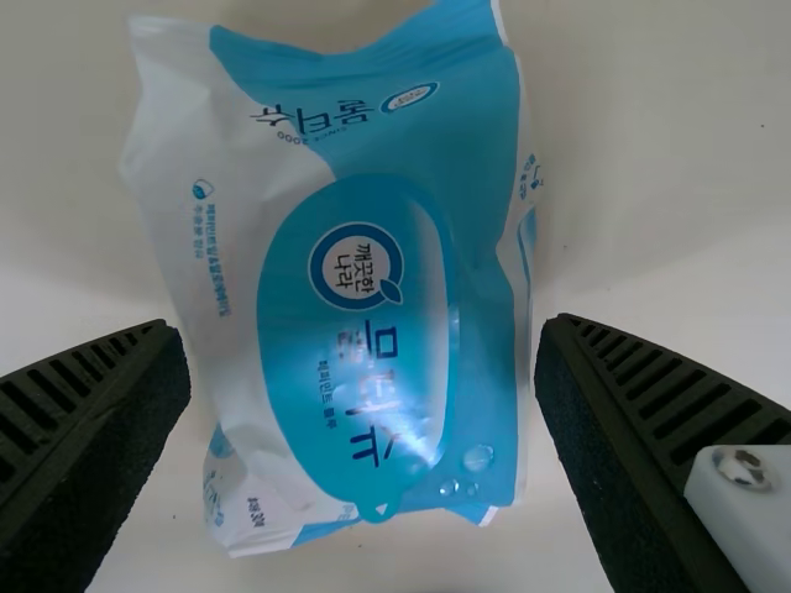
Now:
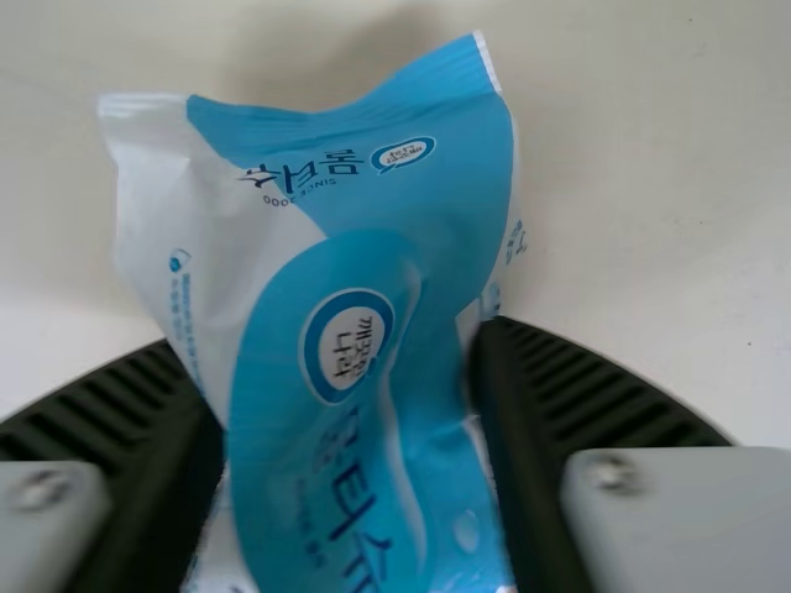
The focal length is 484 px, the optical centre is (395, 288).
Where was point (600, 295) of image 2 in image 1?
[591, 55]
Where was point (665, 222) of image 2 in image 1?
out of view
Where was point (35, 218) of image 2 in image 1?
out of view
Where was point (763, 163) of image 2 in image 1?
out of view
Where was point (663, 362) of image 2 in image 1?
[653, 139]
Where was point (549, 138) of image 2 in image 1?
out of view
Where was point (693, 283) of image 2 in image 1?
[694, 44]
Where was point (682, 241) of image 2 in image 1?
out of view
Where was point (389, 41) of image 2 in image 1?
out of view
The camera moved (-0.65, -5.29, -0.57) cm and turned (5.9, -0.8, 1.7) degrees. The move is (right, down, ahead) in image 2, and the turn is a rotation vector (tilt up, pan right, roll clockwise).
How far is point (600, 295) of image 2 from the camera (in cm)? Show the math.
Same point in image 1: (591, 55)
Lens distortion: small
Without the rotation = (591, 55) rotated by (-5.9, 0.8, -1.7) degrees = (584, 107)
Parallax in y = 107 − 295 = -188 px
Pixels from centre = 107 − 288 = -181 px
Depth = (focal length × move down − pixels from centre × move ahead) / parallax = (484 × (-5.29) − (-181) × (-0.57)) / (-188) = (-2560.36 − 103.17) / (-188) = -2663.53 / (-188) = 14.2 cm
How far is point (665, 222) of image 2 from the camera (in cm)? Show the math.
Same point in image 1: out of view, so can't triangulate
Depth ≈ 13.4 cm
